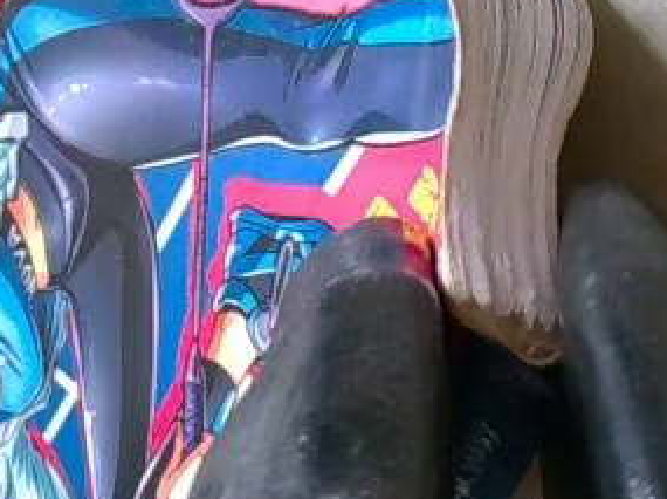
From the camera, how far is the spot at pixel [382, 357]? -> 63 mm
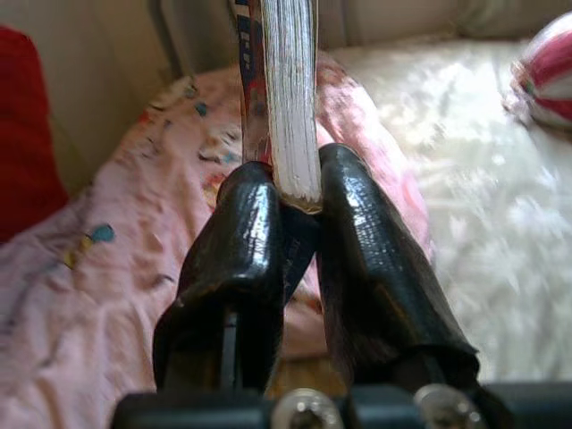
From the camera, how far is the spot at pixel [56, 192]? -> 790 mm
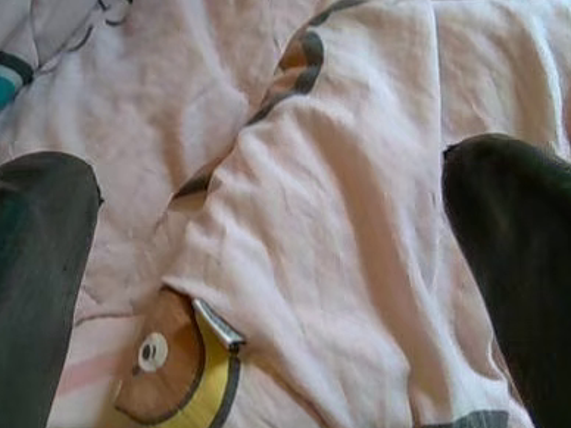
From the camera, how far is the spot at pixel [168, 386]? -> 207 mm
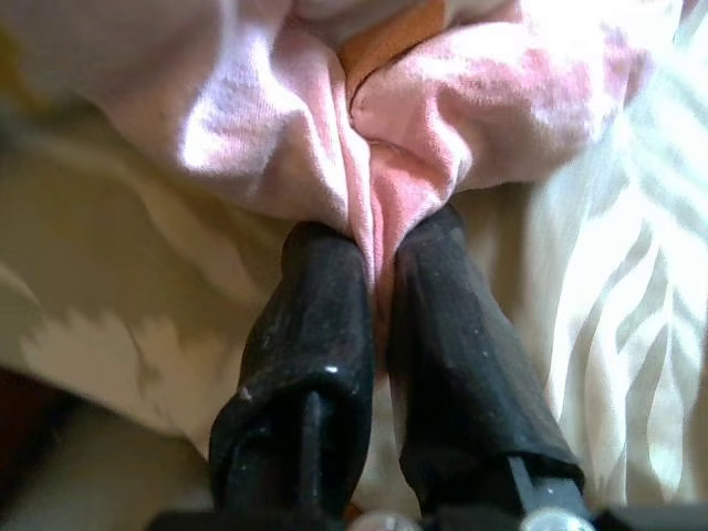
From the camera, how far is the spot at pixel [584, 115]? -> 91 mm
